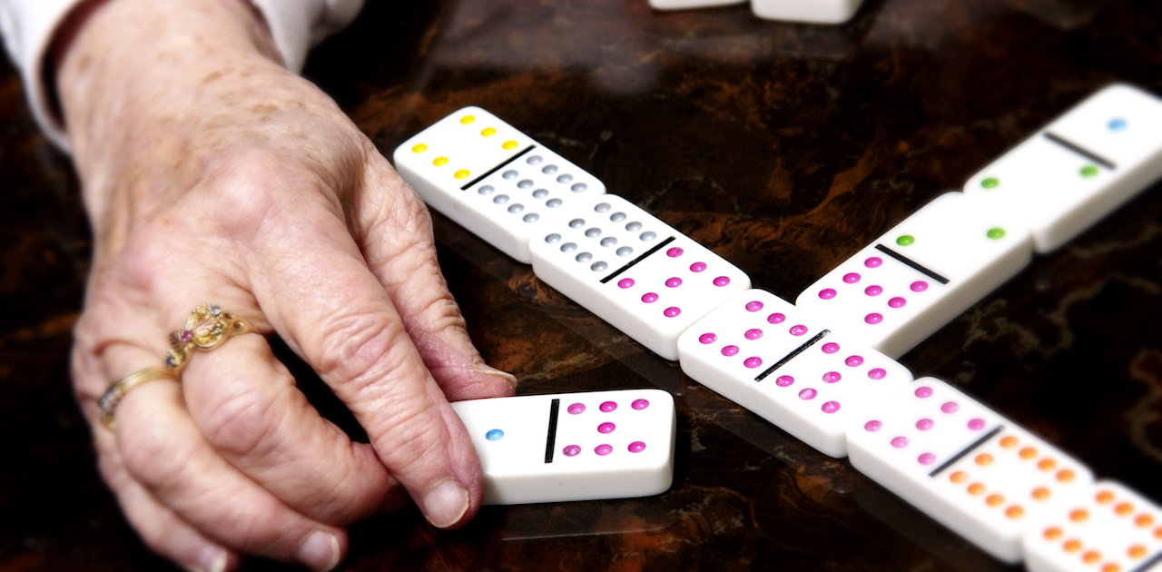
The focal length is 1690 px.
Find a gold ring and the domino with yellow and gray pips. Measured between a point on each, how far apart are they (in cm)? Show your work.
Gold ring: at (203, 334), depth: about 36.3 cm
Domino with yellow and gray pips: at (492, 177), depth: about 43.9 cm
Offset in the image plane: about 7.0 cm
Depth offset = 43.9 - 36.3 = 7.6 cm
Total distance = sqrt(offset in the image plane^2 + depth offset^2) = sqrt(7.0^2 + 7.6^2) = 10.3 cm
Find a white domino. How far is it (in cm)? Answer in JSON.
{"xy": [963, 464], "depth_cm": 34.3}
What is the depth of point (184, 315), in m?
0.370
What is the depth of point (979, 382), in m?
0.366
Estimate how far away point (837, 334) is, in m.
0.380
